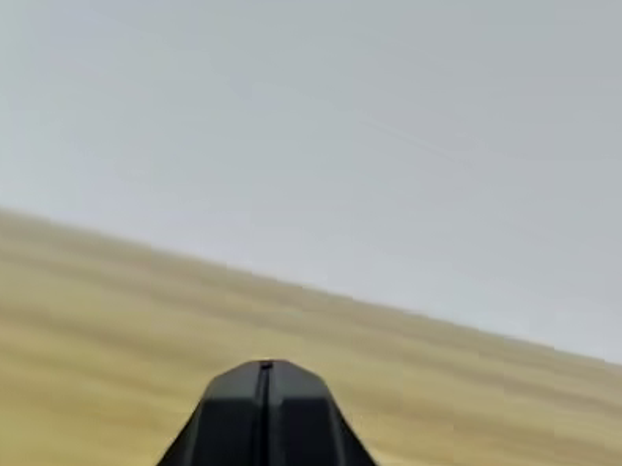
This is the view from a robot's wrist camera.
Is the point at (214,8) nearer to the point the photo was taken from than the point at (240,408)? no
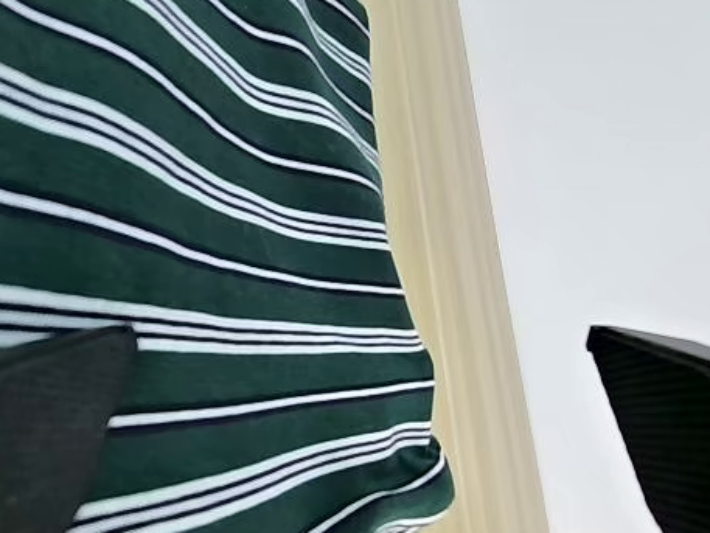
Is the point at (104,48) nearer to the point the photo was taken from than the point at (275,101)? yes
